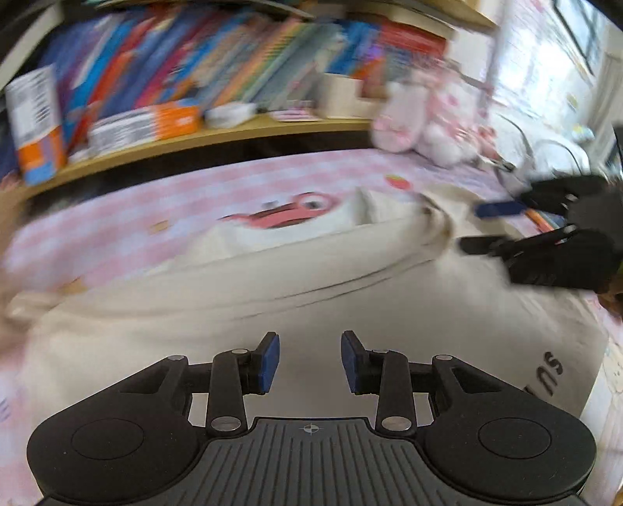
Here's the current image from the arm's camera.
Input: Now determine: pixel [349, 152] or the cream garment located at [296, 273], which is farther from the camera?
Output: It would be pixel [349, 152].
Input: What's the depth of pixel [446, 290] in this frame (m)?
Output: Its depth is about 0.243 m.
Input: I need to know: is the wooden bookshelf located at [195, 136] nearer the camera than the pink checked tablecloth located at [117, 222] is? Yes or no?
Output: no
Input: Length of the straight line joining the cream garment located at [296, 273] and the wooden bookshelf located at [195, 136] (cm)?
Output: approx 23.9 cm
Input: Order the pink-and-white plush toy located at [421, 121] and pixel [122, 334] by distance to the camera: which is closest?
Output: Pixel [122, 334], I think.
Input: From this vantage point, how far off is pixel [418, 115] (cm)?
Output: 39.7 cm or so.
